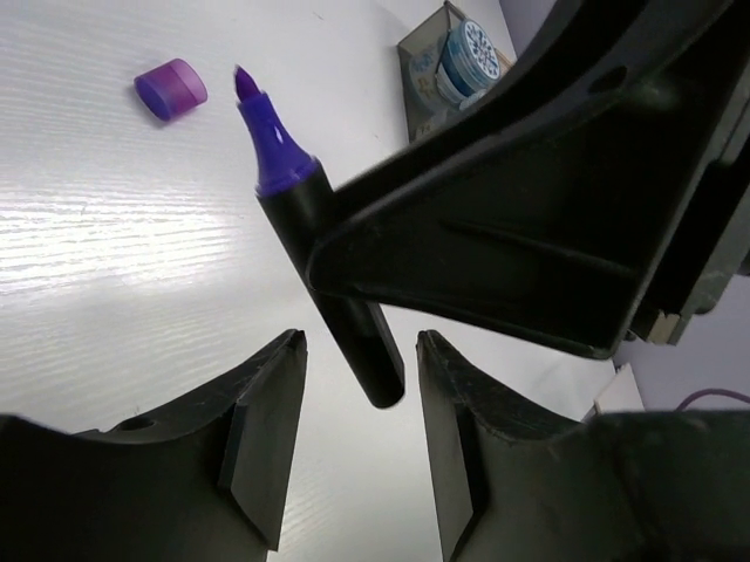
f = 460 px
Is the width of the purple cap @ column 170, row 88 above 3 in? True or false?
False.
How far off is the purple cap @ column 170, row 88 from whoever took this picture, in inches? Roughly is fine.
10 in from the camera.
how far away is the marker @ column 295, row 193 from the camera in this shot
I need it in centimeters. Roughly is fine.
It's 10 cm away.
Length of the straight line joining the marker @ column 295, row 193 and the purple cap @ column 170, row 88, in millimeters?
I'd say 187 mm.
